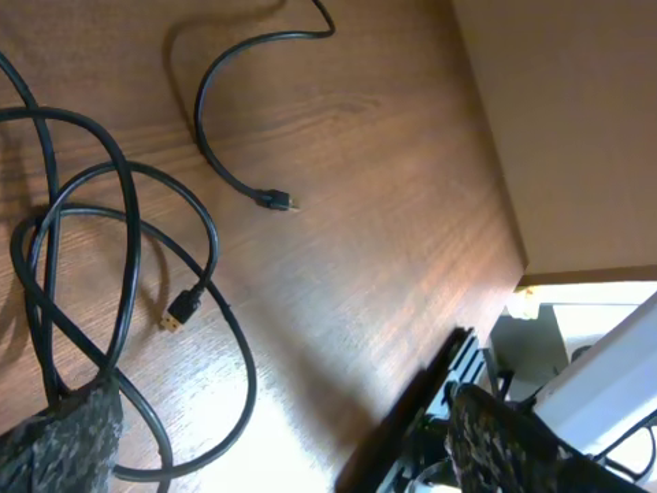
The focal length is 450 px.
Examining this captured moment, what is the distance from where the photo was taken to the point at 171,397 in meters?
0.291

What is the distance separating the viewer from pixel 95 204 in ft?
0.889

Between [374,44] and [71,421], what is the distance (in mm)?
581

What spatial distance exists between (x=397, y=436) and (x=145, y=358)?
0.310 m

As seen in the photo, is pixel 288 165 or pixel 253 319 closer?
pixel 253 319

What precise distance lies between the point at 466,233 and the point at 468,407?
24.76 inches

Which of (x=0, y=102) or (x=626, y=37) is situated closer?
(x=0, y=102)

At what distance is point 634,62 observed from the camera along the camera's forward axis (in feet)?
2.327

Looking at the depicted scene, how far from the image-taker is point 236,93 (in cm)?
37.6

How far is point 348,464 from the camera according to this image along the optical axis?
41.8 centimetres

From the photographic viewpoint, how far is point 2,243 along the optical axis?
0.228 m

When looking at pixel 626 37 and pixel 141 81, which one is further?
pixel 626 37

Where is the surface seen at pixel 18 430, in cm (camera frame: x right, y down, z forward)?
(-4.8, 2.9, 6.5)

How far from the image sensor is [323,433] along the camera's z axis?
0.398 metres

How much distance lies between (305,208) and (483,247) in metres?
0.426

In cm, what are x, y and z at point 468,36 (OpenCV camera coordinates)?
(25.2, -37.9, 81.9)

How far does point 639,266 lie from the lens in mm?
810

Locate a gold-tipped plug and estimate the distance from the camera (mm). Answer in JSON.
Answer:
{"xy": [178, 314], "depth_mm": 283}
